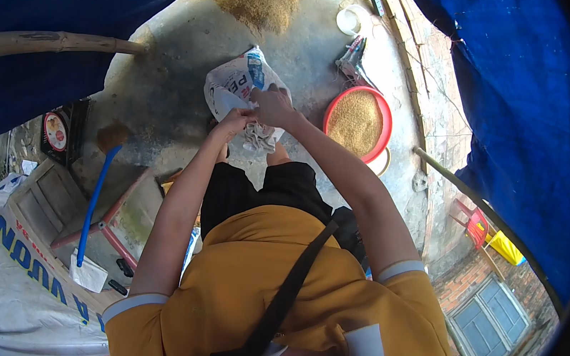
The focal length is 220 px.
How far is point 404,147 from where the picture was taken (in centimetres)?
144.8

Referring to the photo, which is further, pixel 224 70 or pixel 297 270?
pixel 224 70

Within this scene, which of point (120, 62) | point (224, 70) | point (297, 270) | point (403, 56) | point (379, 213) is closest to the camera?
point (297, 270)

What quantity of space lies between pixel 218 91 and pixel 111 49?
1.803ft

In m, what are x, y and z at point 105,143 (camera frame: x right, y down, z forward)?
(-1.023, -0.190, 0.942)

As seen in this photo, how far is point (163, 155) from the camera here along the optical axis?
3.702ft

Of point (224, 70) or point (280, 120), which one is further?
point (224, 70)

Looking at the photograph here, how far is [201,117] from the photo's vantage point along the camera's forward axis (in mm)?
1097

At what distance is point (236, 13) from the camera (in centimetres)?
85.3

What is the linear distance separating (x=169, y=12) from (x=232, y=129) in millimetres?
916

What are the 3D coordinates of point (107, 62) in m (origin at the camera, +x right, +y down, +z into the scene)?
(-0.866, -0.571, 0.708)

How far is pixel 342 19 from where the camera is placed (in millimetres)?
952

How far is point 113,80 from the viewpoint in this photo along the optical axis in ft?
2.830

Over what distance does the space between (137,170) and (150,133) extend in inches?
10.29

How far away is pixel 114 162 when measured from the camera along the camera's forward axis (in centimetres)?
105.0

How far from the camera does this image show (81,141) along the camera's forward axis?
933 mm

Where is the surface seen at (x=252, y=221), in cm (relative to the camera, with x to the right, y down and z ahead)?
(-5.4, 7.4, 36.6)

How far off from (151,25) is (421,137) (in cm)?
187.8

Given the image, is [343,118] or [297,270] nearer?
[297,270]

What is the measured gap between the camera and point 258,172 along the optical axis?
1.266m

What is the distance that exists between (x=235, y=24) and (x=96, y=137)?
1.076 m

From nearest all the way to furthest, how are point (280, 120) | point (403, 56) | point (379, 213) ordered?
1. point (379, 213)
2. point (280, 120)
3. point (403, 56)

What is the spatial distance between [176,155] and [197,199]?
2.955 ft
